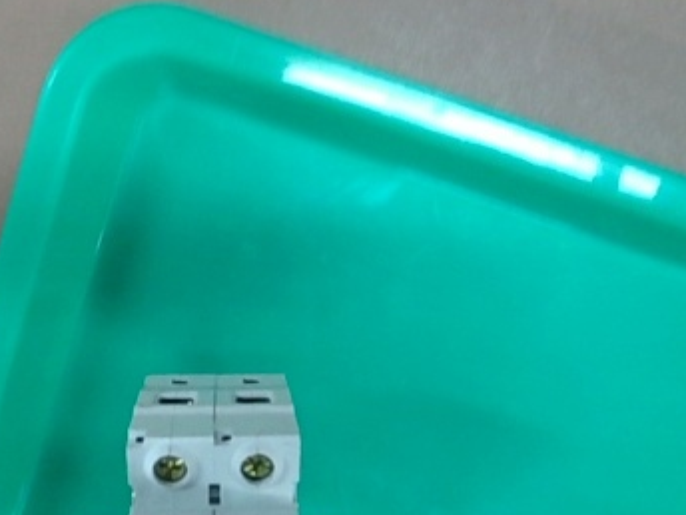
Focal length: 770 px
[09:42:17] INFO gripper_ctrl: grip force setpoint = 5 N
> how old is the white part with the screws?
Can't tell from a photo
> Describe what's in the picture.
A white two-pole circuit breaker, cut off by the bottom edge of the frame, sits in a shiny green plastic tray on a greyish surface.
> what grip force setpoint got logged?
5 N
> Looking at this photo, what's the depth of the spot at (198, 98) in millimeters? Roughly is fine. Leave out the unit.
253
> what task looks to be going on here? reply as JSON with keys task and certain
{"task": "possibly picking or placing an electrical part in a tray", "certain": false}
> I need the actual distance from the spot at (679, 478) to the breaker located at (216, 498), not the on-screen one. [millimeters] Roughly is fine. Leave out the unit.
184
